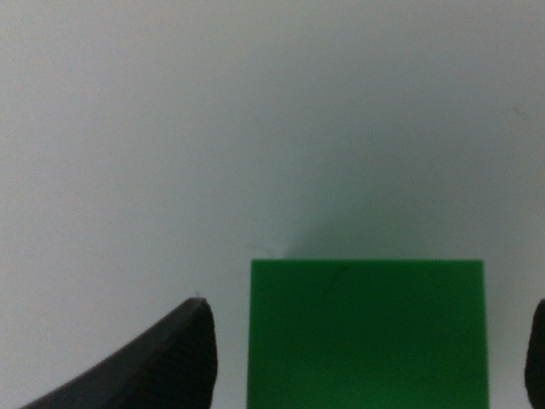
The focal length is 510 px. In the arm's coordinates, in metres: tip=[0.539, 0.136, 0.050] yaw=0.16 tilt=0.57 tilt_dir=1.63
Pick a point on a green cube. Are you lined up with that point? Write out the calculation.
Green cube: at (367, 333)
Going straight down, the gripper lands at: (367, 345)
Error right in the image ≈ -0.001 m
Error up in the image ≈ 0.003 m
Image right, in the arm's axes = (cos(yaw), sin(yaw)) = (cos(0.16), sin(0.16)) = (0.987, 0.159)
Image up, in the arm's axes = (-sin(yaw), cos(yaw)) = (-0.159, 0.987)
Move = error right * image right + error up * image up = -0.001 * (0.987, 0.159) + 0.003 * (-0.159, 0.987) = (-0.001, 0.003) m
New position = tip + move = (0.539, 0.136) + (-0.001, 0.003) = (0.538, 0.139) m
Length of the move = sqrt((-0.001)^2 + 0.003^2) = 0.003 m
Lined up (within 0.02 m)? 0.003 < 0.02, so yes
